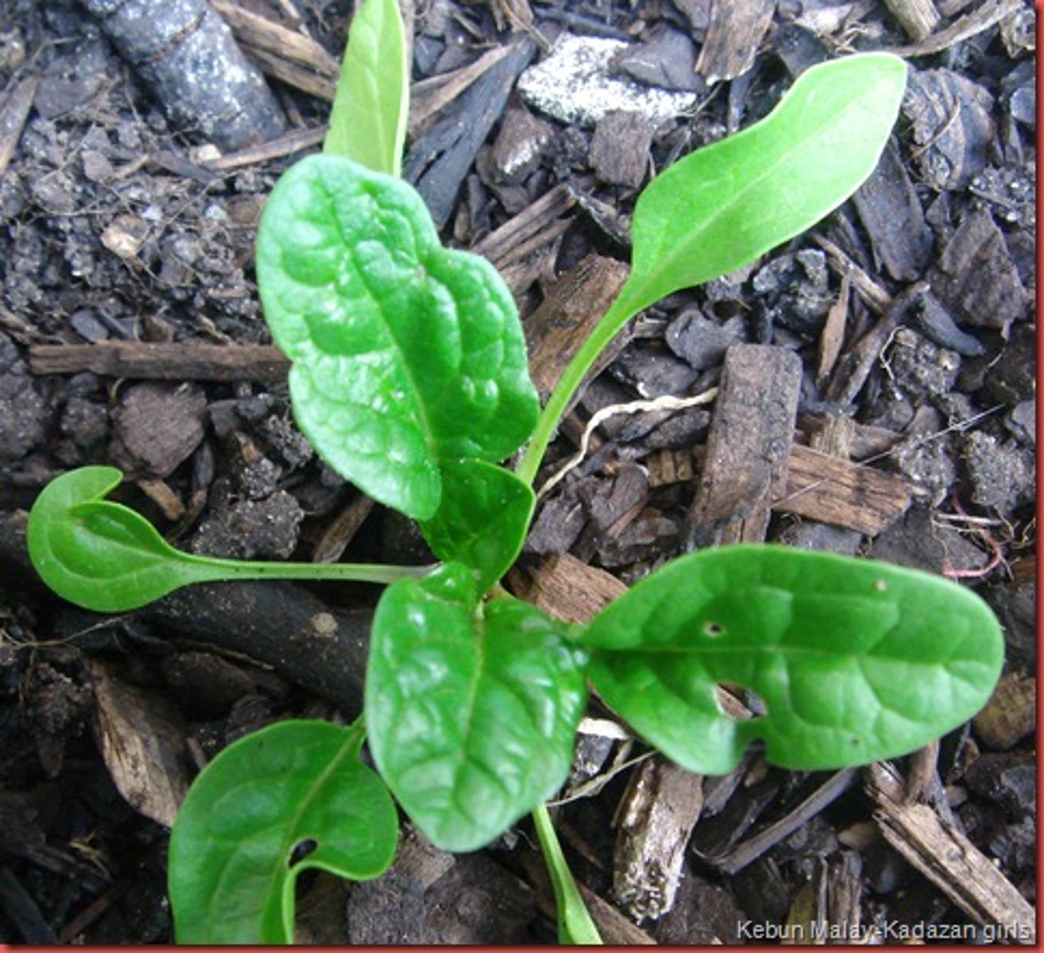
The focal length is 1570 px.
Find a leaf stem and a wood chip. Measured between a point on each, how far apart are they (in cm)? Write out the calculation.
Leaf stem: pixel (315, 571), depth ≈ 22.1 cm
Wood chip: pixel (162, 360), depth ≈ 23.8 cm
Gap across the image ≈ 4.0 cm
Depth gap = 23.8 - 22.1 = 1.7 cm
Straight-line distance = √(gap across the image² + depth gap²) = √(4.0² + 1.7²) = 4.3 cm
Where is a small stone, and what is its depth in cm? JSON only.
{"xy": [593, 84], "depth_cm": 25.7}
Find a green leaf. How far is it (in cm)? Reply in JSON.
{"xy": [793, 655], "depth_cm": 19.0}
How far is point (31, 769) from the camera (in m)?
0.229
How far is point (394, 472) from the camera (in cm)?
20.6
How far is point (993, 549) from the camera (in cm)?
24.0
